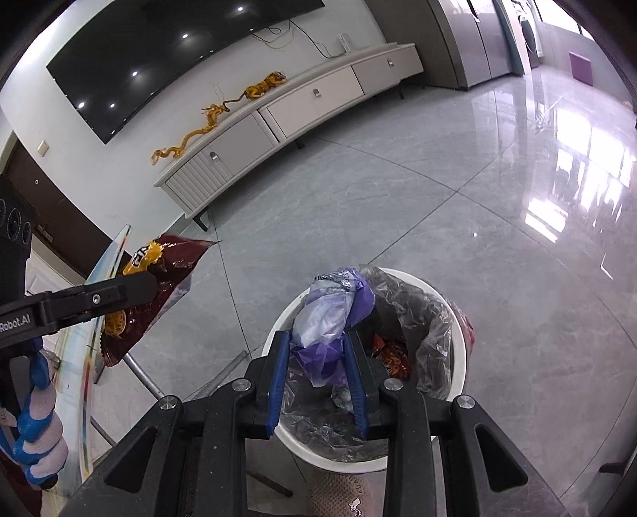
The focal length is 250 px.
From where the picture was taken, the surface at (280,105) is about 1.020 m away.
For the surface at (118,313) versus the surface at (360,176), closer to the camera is the surface at (118,313).
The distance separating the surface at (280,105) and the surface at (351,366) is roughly 1.314 m.
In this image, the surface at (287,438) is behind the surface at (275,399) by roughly 0.153 m.
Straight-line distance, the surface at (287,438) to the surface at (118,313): 0.216 m.
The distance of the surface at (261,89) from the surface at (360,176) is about 0.795 m.
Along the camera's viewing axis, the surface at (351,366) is 0.096 m out.
